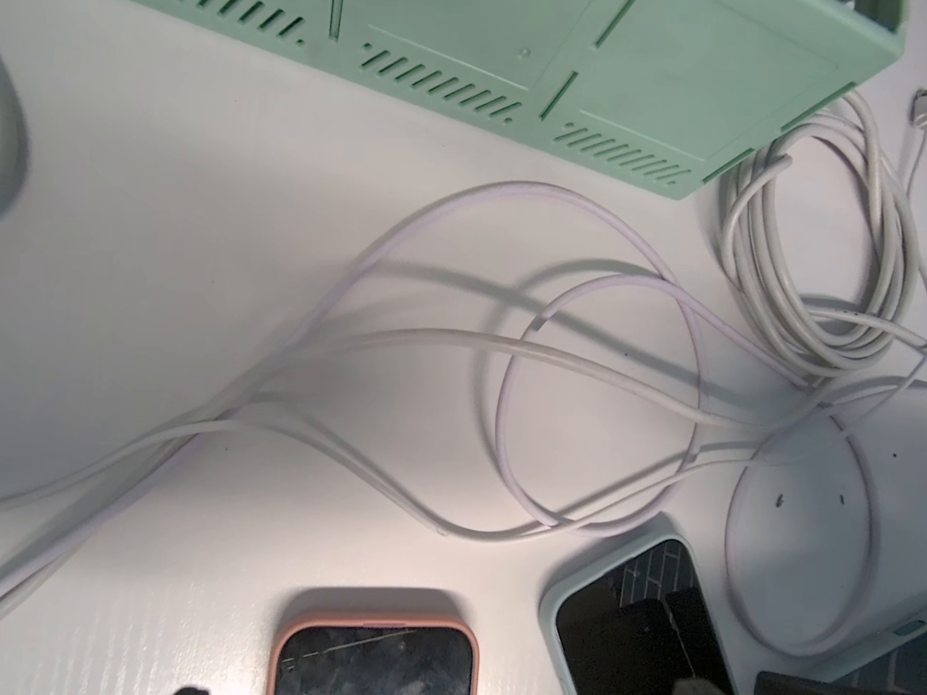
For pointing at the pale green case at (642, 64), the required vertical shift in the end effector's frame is up.
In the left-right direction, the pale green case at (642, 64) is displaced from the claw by 0.06 m right.
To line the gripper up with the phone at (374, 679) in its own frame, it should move 0.02 m left and 0.06 m down.
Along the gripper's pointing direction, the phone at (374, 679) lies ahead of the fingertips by 0.05 m.
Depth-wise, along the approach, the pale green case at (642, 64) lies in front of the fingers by 0.13 m.
